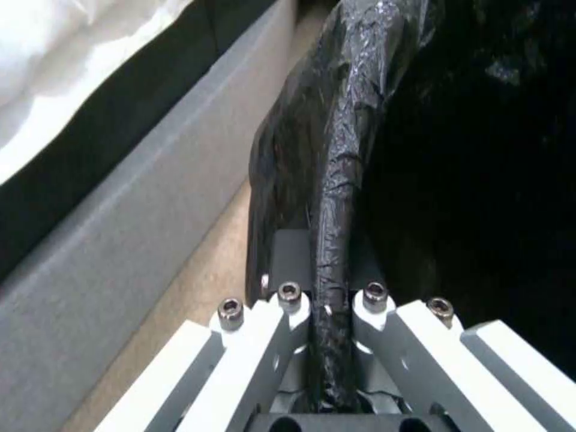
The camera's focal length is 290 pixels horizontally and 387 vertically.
- Could you check if the crinkly black bag near (336, 197) is closer to the camera than 4 centimeters? Return a boolean.
- False
- Range to point (351, 31) in centimetres? Tell me briefly.
- Approximately 10.7 centimeters.
- I'm trying to tell which is farther from the camera, point (327, 148) or point (53, 255). Answer in a sentence.
- Point (53, 255) is the farther one.
